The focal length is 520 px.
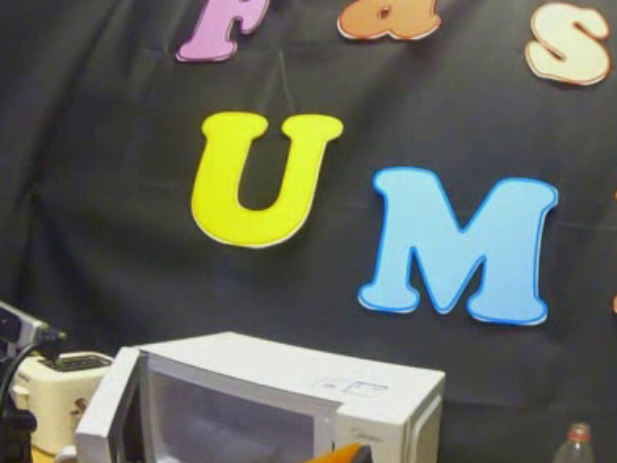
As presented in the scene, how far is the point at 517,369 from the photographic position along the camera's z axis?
77.9 cm

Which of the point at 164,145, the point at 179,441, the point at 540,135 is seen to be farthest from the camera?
the point at 164,145

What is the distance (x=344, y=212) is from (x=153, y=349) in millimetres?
449

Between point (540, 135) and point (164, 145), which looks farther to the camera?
point (164, 145)

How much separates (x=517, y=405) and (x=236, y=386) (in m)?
0.487

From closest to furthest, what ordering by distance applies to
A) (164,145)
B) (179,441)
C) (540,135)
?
(179,441)
(540,135)
(164,145)

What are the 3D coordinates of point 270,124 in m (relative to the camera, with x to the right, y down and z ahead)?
(-0.087, -0.245, 1.029)

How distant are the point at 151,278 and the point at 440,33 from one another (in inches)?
32.85

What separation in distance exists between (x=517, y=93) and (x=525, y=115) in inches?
2.23

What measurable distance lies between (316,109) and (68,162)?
68.3 cm

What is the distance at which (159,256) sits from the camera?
1055 millimetres

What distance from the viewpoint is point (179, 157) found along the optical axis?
1.082 m

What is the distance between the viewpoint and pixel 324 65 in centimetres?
102.4

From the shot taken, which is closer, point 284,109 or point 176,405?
point 176,405

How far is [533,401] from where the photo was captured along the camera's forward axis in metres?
0.756

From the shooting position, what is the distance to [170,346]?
0.744 metres

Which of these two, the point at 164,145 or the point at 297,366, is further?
the point at 164,145

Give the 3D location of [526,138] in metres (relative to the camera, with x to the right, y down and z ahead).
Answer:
(0.394, -0.199, 0.851)

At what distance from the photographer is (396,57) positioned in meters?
0.974

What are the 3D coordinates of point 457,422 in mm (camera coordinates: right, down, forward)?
(239, 382, 795)

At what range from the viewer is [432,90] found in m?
0.932

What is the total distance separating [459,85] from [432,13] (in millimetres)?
218

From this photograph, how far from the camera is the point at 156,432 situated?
682 mm
